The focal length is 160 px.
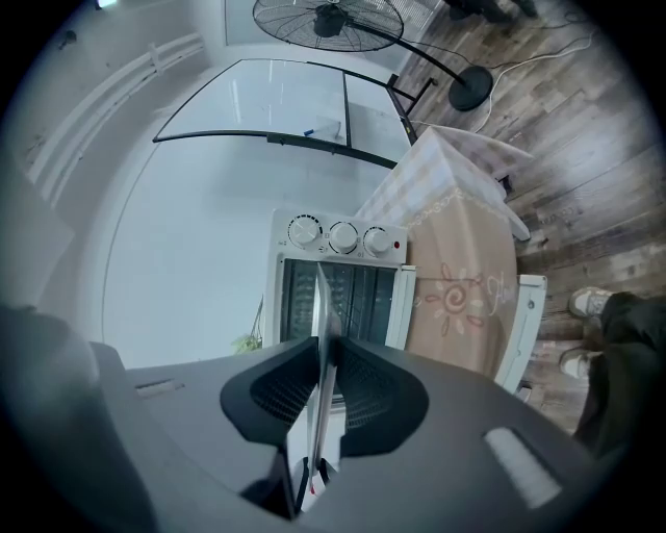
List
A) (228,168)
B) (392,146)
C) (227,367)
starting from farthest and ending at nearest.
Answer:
(392,146) → (228,168) → (227,367)

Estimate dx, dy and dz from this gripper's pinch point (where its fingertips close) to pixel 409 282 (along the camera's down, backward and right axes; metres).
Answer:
(-0.016, -0.158, 0.148)

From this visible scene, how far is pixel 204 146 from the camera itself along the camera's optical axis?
700 mm

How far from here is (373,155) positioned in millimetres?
549

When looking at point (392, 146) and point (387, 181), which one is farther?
point (392, 146)

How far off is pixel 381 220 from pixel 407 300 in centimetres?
24.5

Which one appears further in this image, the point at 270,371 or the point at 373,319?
the point at 373,319

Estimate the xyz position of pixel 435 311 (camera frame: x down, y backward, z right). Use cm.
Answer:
(8.0, -22.2, 17.0)

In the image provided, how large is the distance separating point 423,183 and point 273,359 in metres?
0.350

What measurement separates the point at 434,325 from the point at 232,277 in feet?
2.350

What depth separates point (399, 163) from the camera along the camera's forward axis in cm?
33.9

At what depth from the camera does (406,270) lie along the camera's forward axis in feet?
0.908

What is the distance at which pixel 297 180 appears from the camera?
790 millimetres

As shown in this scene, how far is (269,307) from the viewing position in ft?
0.744

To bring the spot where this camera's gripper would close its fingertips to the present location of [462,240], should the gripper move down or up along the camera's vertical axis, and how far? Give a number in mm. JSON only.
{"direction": "up", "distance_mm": 84}

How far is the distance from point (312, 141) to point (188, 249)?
715 millimetres

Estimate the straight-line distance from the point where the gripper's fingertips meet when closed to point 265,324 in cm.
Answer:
15.8

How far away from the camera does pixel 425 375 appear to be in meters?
0.053

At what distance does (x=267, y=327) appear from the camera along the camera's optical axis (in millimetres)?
226

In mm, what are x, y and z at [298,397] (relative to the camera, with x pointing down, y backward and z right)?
(85, -80, -20)

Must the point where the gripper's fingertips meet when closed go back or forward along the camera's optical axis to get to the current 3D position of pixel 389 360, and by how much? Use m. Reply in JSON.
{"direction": "back", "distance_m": 0.039}

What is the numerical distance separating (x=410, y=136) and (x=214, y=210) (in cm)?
170.0

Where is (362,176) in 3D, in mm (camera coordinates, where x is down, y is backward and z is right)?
(-534, -902, 200)

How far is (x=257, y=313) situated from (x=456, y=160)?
0.786 m

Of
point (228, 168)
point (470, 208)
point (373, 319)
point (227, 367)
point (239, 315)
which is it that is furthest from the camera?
point (228, 168)

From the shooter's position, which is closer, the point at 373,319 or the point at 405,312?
the point at 405,312

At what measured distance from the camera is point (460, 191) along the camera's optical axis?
19.1cm
